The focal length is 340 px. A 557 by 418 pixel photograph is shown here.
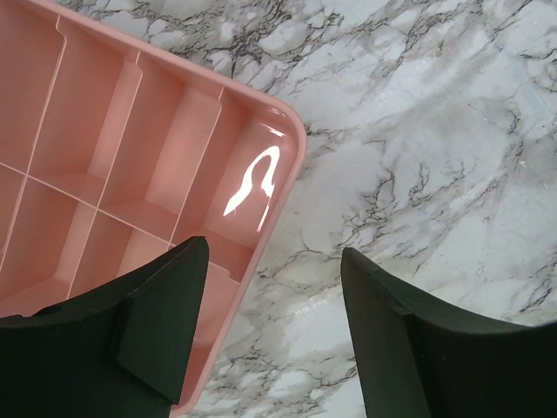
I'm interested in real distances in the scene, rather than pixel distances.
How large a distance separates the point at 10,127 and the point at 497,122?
397 millimetres

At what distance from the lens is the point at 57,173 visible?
0.272 meters

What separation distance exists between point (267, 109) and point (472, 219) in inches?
7.48

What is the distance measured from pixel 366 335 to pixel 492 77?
0.822 feet

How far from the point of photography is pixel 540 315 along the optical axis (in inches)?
11.14

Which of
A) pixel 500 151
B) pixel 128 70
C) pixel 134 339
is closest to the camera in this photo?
pixel 134 339

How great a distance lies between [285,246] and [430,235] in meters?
0.123

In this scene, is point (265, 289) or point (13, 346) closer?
point (13, 346)

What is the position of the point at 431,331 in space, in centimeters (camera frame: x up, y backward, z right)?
(-2.3, -6.6, 2.9)

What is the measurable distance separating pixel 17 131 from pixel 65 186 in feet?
0.285

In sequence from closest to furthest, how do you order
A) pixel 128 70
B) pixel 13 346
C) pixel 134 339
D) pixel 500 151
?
pixel 13 346, pixel 134 339, pixel 500 151, pixel 128 70

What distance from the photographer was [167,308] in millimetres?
107

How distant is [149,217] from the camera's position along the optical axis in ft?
0.887

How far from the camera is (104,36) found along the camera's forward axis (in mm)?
220

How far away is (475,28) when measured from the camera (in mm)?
259

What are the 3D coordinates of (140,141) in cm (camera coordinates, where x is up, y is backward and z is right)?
(5.5, -25.9, -10.7)

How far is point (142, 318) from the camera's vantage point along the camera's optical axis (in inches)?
3.50

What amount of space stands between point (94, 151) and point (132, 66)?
8.3cm

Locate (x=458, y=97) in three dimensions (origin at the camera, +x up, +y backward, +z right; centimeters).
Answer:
(9.2, -26.7, 14.0)

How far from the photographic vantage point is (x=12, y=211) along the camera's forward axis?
1.059 feet

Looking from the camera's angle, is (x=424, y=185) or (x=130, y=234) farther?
(x=130, y=234)

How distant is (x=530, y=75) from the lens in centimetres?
25.9
